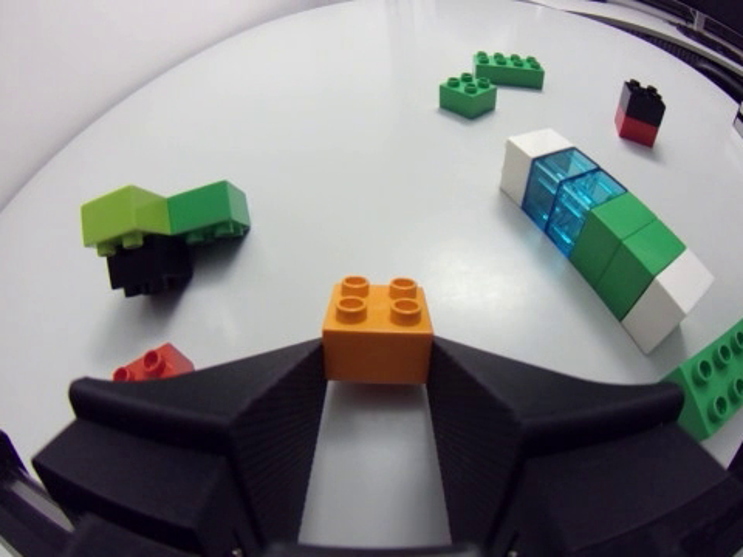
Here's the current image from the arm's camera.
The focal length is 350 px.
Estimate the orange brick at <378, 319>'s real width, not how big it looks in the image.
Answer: 3.1 cm
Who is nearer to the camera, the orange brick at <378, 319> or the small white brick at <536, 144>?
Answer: the orange brick
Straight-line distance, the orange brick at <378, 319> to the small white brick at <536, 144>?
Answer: 11.7 cm
